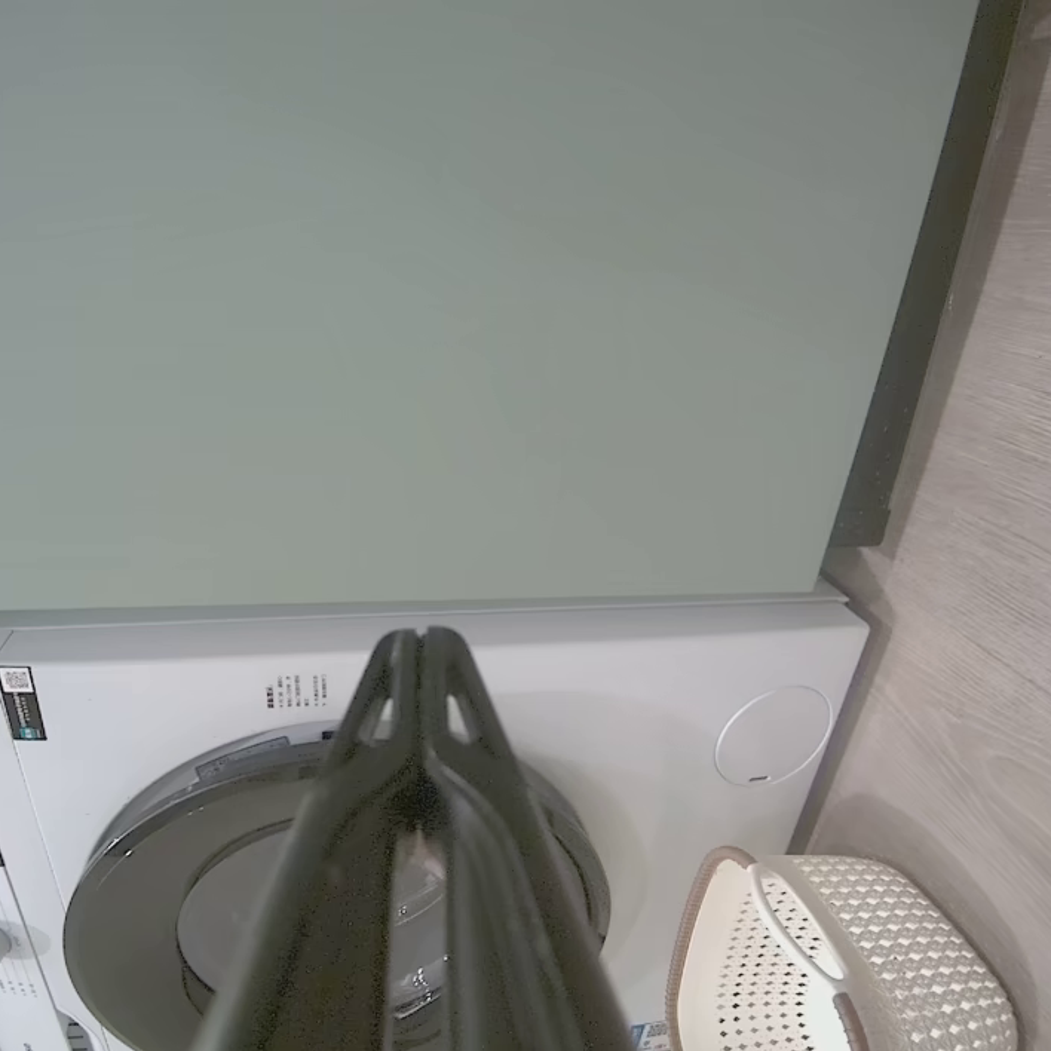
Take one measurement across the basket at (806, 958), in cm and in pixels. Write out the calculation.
Physical size ~ 27.3 cm
Endpoints: (674, 958), (979, 958)
Size in the image = 979 - 674 = 305 px
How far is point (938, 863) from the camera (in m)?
0.600
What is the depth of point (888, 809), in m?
0.659
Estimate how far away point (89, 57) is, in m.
0.392
